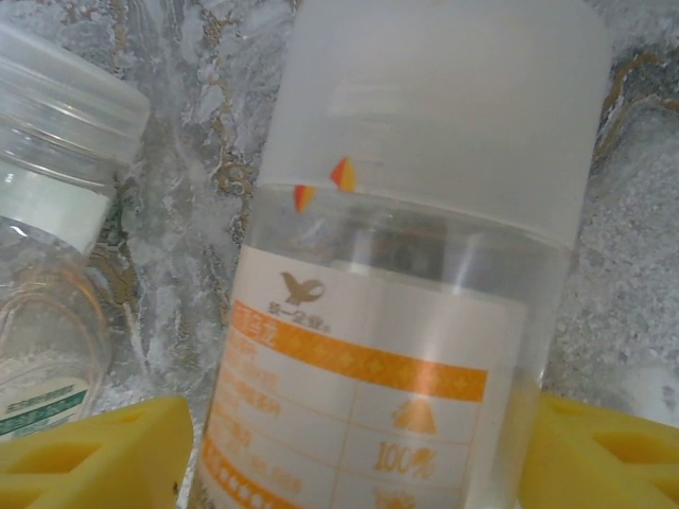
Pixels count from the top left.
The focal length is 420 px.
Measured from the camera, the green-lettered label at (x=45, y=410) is 4.0 in away.
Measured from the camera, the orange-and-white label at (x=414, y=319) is 2.4 in away.
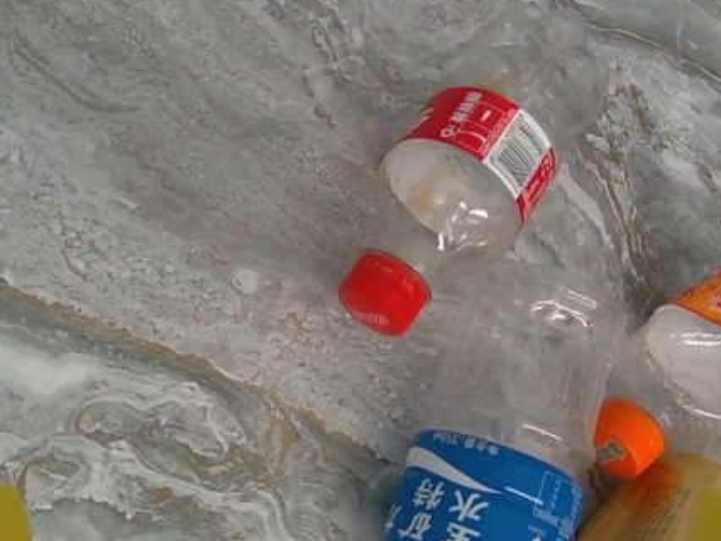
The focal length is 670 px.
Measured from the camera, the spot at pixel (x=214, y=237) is 10.2 in away.
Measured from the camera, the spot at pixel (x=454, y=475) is 8.8 in away.
